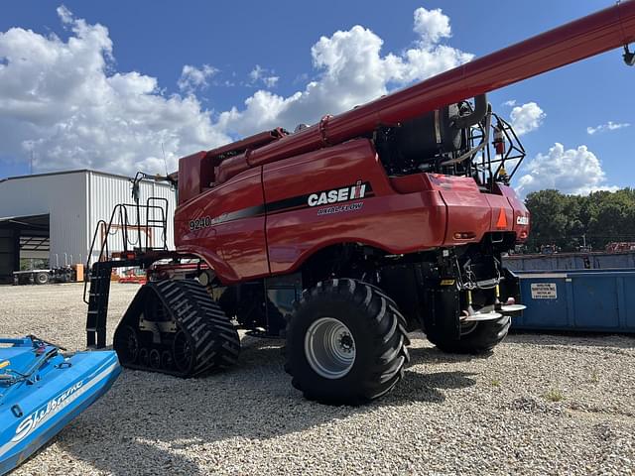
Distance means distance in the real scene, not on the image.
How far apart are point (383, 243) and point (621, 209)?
241 ft

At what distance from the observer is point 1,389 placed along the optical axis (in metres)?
3.77

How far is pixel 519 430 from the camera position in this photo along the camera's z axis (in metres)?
4.20

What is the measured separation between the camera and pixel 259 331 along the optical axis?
723 cm

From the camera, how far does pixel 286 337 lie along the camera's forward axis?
557 cm

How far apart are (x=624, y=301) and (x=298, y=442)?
22.7 ft

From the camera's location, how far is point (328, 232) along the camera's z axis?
5.60 meters

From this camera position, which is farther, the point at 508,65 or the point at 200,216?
the point at 200,216

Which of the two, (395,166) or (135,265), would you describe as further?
(135,265)

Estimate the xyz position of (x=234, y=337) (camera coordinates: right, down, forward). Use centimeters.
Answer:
(-108, 130, 674)

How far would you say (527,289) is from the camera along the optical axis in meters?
9.55

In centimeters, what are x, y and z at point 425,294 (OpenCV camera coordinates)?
(114, 59, 551)

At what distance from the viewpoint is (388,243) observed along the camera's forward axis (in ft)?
16.9

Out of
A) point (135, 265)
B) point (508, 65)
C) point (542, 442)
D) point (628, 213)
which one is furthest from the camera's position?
point (628, 213)

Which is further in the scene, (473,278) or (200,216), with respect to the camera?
(200,216)

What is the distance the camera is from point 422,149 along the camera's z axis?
5.67 m

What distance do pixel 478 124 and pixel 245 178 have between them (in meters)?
2.92

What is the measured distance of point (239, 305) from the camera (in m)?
7.41

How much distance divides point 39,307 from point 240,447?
16173 mm

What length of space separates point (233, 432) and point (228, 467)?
2.45 ft

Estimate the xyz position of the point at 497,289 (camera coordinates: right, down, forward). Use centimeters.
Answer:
(218, 62, 628)

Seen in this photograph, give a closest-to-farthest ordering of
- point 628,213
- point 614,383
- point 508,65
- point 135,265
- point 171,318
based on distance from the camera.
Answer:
1. point 508,65
2. point 614,383
3. point 171,318
4. point 135,265
5. point 628,213

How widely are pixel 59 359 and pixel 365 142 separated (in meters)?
3.55
